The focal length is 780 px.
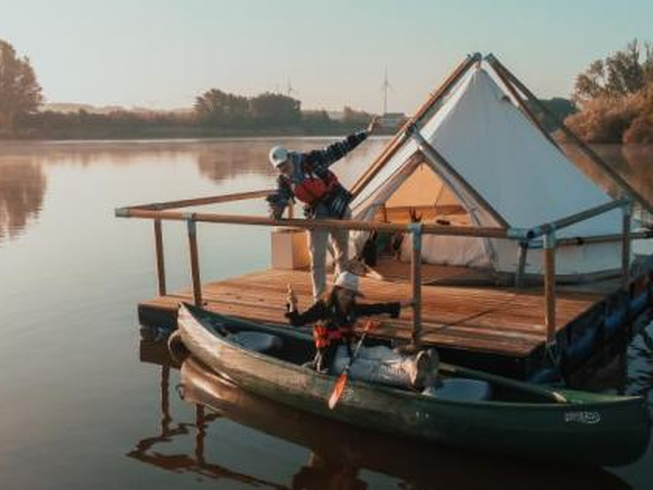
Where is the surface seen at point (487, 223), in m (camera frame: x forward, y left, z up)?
(12.84, -2.69, 0.35)

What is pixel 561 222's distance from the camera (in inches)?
382

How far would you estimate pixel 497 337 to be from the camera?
968 centimetres

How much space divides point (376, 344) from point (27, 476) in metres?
4.43

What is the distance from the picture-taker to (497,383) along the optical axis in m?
8.30

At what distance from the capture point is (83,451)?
8.77m

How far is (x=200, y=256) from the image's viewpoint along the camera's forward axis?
2034 centimetres

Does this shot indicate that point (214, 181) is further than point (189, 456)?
Yes

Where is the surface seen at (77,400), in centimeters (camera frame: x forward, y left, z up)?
(1039, 327, -204)

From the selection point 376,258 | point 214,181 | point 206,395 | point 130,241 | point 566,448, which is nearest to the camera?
point 566,448

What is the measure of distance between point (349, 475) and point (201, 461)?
1.67 meters

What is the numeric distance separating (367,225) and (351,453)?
9.72ft

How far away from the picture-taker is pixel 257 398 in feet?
32.6

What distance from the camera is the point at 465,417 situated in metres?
7.58

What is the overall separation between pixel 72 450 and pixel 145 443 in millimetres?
786

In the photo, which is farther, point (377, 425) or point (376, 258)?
point (376, 258)

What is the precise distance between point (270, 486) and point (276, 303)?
4655 mm

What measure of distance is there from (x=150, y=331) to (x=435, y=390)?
599 cm

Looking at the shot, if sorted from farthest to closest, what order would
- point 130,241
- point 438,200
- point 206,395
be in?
1. point 130,241
2. point 438,200
3. point 206,395

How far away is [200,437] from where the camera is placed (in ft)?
29.7

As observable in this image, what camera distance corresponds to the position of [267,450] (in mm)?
8573

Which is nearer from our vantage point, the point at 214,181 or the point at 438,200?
the point at 438,200

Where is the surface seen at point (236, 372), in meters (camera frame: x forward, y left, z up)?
(9.81, 1.13, -1.60)
